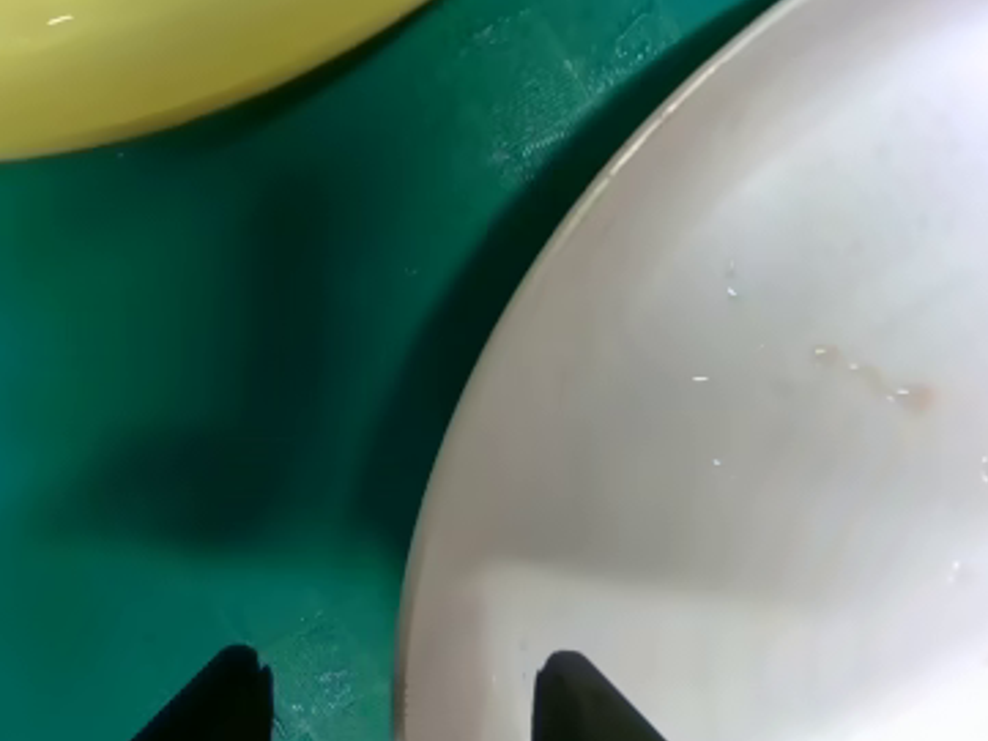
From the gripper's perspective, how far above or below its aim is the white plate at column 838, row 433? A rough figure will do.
The white plate at column 838, row 433 is 0.02 m up.

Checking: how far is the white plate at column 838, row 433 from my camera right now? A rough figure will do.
0.11 m or so.

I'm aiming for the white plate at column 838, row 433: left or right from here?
Right for the white plate at column 838, row 433.

